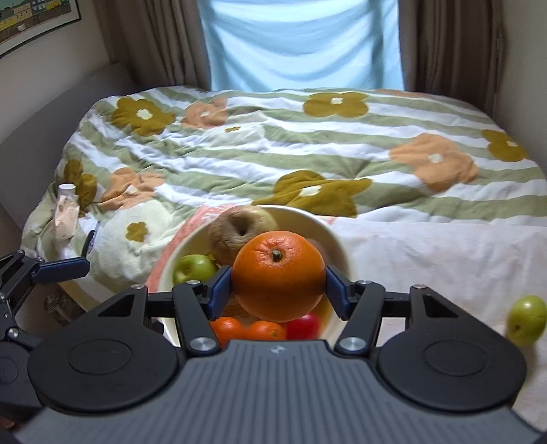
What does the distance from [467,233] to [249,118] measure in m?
0.863

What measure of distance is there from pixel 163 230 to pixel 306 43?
1.213m

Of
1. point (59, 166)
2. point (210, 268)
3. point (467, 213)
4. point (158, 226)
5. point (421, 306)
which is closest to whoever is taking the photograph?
point (421, 306)

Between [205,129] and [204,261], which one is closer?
[204,261]

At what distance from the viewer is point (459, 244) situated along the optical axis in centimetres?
25.2

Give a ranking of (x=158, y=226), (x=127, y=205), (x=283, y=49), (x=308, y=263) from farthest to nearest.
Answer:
1. (x=283, y=49)
2. (x=127, y=205)
3. (x=158, y=226)
4. (x=308, y=263)

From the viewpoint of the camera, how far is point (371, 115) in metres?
0.846

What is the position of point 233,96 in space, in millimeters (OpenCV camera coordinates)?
(-199, -531, 1103)

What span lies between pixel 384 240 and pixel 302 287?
0.648 feet

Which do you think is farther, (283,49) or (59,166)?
(283,49)

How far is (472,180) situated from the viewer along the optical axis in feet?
1.877

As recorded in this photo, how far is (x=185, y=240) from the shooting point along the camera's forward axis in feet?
0.927

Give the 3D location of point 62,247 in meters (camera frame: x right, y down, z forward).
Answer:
(-0.715, 0.128, 0.620)

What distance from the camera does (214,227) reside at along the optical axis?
0.812 feet

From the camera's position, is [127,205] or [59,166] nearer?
[127,205]

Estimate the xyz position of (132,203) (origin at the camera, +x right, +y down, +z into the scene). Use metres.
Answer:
(-0.442, -0.019, 0.699)

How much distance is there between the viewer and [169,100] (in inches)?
46.28

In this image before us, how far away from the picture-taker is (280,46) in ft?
4.020

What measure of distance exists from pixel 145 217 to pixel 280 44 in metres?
1.171

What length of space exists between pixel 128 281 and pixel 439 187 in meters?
0.835

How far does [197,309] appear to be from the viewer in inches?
2.99

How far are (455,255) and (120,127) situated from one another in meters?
1.186

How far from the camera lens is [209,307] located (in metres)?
0.091
